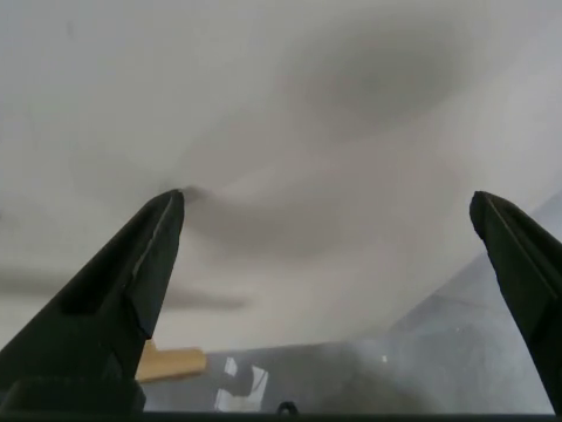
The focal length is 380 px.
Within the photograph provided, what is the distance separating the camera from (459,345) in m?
0.593

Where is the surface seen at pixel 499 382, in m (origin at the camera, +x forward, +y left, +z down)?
(0.553, -0.329, 0.259)

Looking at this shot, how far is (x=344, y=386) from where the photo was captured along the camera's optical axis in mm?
668

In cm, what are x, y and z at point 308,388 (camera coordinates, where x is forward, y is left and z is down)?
(70.0, -5.1, 32.8)

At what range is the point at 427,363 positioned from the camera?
24.01 inches

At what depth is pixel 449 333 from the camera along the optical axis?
605 mm

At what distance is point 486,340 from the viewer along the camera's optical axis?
22.68 inches

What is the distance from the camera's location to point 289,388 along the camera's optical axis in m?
0.719

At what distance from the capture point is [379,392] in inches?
25.01

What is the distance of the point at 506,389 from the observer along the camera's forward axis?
54.6 cm

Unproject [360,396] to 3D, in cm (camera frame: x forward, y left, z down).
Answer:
(64.9, -13.7, 32.1)

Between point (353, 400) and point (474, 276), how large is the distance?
0.979ft

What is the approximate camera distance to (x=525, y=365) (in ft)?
1.782
